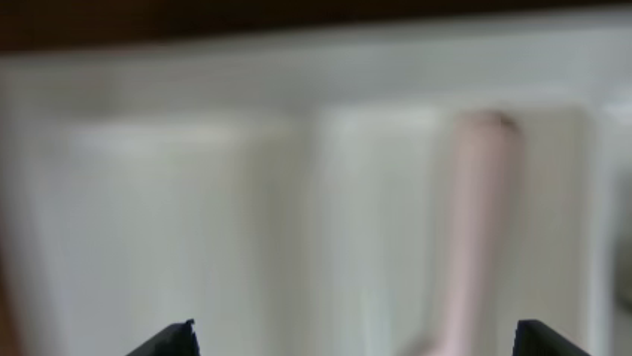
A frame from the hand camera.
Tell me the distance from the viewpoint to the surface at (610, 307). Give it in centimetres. 17.6 cm.
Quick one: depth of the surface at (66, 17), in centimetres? Maybe 18.6 cm.
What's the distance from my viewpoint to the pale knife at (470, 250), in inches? The pale knife at (470, 250) sits about 7.3 in away.
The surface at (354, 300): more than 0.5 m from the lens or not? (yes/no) No
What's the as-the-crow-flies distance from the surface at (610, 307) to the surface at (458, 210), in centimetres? Roughly 7.0 cm.
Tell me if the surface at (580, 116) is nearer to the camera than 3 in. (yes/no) No
